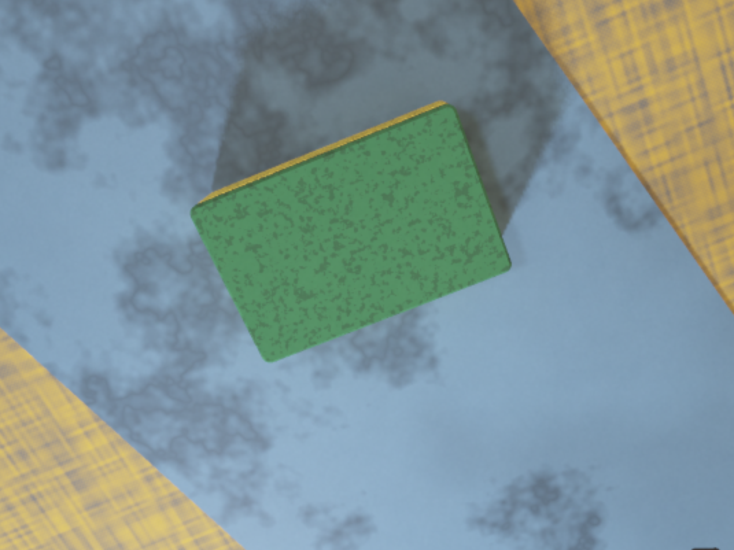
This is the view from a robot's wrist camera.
Distance of the spot at 520,416 from the lens? A rough figure will do.
Answer:
0.27 m
Distance of the sponge at 354,232 from the lens? A rough figure will do.
Answer:
0.22 m
Distance of the spot at 218,428 from the lens? A rough figure will do.
Answer:
0.27 m
